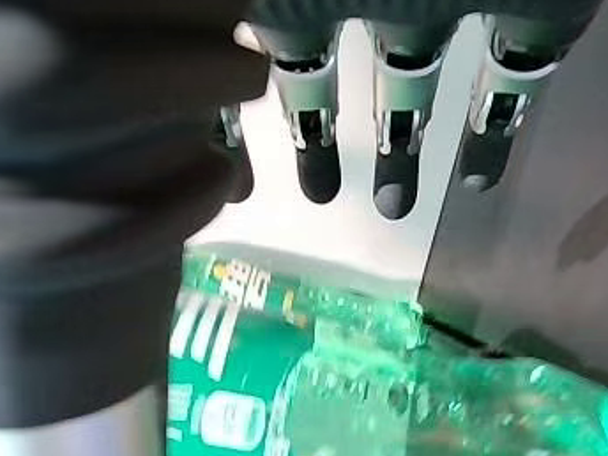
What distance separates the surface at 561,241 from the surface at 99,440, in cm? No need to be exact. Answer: 22
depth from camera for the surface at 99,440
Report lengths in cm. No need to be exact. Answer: 7
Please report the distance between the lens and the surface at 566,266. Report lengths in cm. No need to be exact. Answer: 23
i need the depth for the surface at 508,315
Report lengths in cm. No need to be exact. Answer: 26
